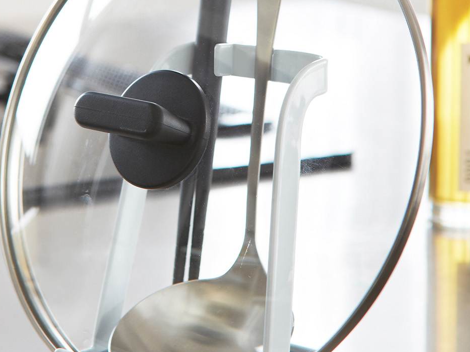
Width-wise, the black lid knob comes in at 0.061 m.
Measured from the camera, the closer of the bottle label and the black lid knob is the black lid knob.
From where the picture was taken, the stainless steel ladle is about 0.615 m away.
